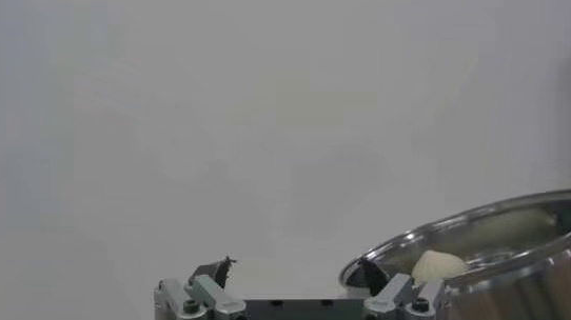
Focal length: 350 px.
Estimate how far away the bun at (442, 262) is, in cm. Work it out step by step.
Physical size ~ 6.4 cm
Endpoints: (412, 270), (460, 259)
Apparent size = sqrt((460 - 412)**2 + (270 - 259)**2) = 49 px
Distance from the camera = focal length * physical size / apparent size = 350 * 6.4 / 49 = 45.7 cm
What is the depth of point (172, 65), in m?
0.736
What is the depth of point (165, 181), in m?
0.714
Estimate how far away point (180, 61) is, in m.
0.739
